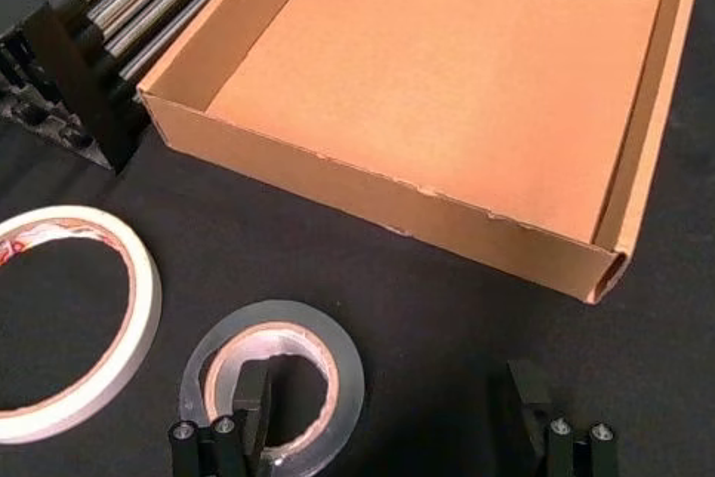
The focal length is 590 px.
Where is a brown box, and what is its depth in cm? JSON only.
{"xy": [379, 217], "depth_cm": 23.9}
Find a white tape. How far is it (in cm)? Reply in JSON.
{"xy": [40, 414], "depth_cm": 19.7}
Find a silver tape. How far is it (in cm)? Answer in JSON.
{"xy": [323, 351], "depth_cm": 19.8}
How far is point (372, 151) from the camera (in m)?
0.27
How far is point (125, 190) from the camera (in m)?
0.26
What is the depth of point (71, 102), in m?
0.23
